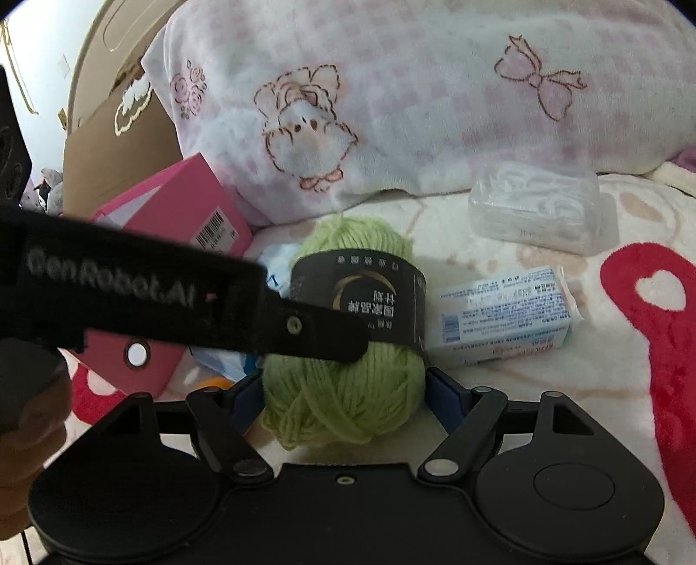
Depth reading at the spot at (308, 133), in cm? Format: JSON
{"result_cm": 26}
Say whether the spot at (137, 191) sits closer to the lens than the spot at (280, 90) does. Format: JSON
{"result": false}
Need depth of the spot at (445, 379) from the camera. I need it in cm. Format: JSON
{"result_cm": 11}
Work out whether the spot at (495, 201) or the spot at (373, 295) is the more distant one. Format: JSON
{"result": "spot at (495, 201)"}
Range to the spot at (301, 272), in cm? Format: JSON
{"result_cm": 14}
What is the Euclidean distance between the spot at (301, 272) and the spot at (373, 295), in cm? Format: JSON
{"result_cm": 3}
How much is the distance from the spot at (280, 90) to the spot at (137, 191), in cm? Format: JSON
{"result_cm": 22}
